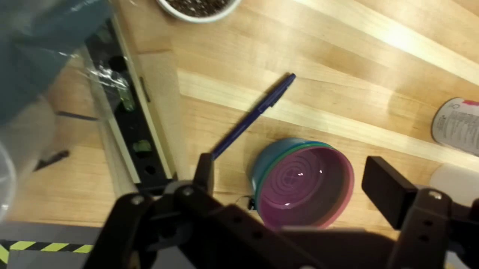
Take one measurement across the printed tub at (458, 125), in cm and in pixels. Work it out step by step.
Physical size ≈ 7.5 cm
Edges: (455, 98), (455, 148)
Size in pixels = 148 - 98 = 50 px
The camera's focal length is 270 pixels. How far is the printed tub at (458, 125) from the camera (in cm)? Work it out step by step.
Depth = focal length * physical size / size in pixels = 270 * 7.5 / 50 = 40.5 cm
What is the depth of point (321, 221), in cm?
35.2
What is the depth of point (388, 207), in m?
0.135
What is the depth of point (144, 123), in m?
0.273
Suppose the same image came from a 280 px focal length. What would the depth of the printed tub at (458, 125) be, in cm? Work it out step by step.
Depth = focal length * physical size / size in pixels = 280 * 7.5 / 50 = 42.0 cm
